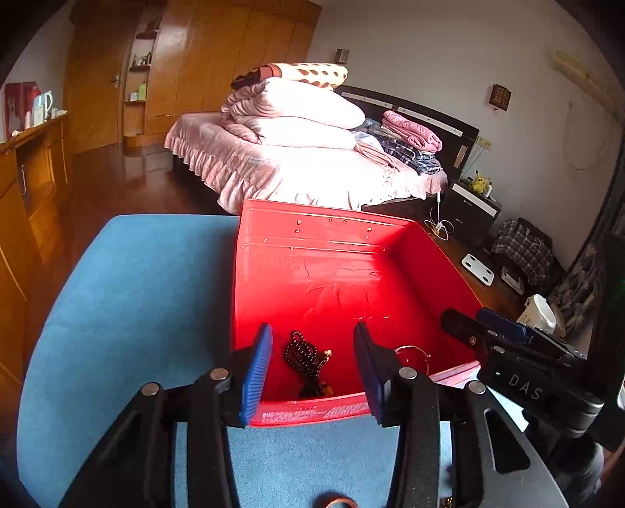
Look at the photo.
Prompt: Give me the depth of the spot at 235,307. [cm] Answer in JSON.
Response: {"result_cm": 15.2}

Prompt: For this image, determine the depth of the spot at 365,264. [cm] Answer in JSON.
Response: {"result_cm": 33.8}

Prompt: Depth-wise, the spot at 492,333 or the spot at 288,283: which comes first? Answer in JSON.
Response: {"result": "spot at 492,333"}

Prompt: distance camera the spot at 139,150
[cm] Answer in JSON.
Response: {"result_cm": 217.0}

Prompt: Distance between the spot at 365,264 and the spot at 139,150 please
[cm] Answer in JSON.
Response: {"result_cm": 325.1}

